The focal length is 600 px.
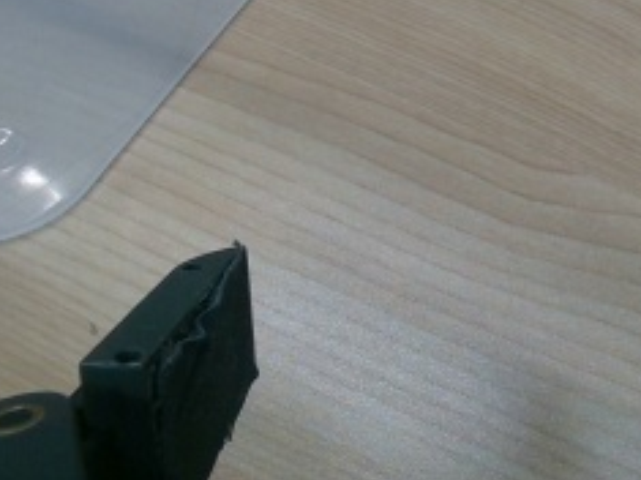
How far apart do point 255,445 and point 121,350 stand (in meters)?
0.07

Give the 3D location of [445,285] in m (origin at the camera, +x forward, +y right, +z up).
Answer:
(0.140, 0.030, -0.011)

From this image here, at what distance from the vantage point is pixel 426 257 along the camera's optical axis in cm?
14.4

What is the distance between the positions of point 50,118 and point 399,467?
128 millimetres

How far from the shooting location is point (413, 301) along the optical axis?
0.14m

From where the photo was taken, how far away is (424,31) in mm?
175

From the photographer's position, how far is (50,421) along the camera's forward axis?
67mm

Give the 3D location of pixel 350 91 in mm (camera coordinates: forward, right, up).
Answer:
(167, 9, 42)

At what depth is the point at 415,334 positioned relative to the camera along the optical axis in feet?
0.45

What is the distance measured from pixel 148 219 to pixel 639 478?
5.07 inches

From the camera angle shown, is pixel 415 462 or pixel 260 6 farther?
pixel 260 6

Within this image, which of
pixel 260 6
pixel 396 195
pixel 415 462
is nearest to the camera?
pixel 415 462

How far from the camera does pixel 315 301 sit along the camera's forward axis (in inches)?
5.57

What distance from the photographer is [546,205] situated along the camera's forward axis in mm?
147

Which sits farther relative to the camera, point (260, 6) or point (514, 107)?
point (260, 6)

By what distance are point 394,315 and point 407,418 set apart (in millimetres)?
24

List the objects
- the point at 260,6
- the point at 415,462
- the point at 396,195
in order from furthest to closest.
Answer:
the point at 260,6
the point at 396,195
the point at 415,462

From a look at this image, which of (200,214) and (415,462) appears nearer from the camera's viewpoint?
(415,462)

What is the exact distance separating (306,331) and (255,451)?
28 mm

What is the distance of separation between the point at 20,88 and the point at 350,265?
0.343 feet

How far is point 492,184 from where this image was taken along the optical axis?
151 mm

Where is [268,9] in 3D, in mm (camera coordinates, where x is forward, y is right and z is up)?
(183, -15, 69)

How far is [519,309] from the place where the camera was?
0.447 feet
